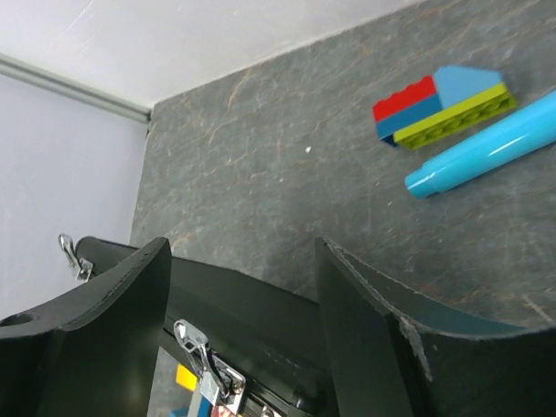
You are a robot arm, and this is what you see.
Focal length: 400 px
(1) State the lateral offset of the yellow block at (494, 101) with respect to the gripper tips. In m, please.
Solution: 0.205 m right
(2) Determine if the end effector, advanced 0.3 m along its pointing direction, would still be short of the yellow block at (494, 101). Write 1 for yes and 0 for no.
Solution: 0
